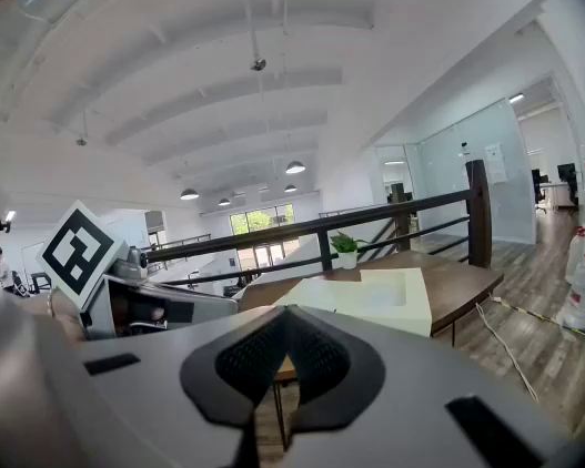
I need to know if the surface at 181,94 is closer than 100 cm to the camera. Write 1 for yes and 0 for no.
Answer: 0
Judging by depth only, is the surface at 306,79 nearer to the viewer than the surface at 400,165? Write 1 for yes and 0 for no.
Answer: 1
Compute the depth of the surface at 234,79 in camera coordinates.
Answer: 229 cm.
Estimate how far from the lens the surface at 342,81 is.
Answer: 266 cm.
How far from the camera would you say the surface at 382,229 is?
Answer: 259 cm.
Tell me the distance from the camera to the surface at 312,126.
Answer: 412 cm.
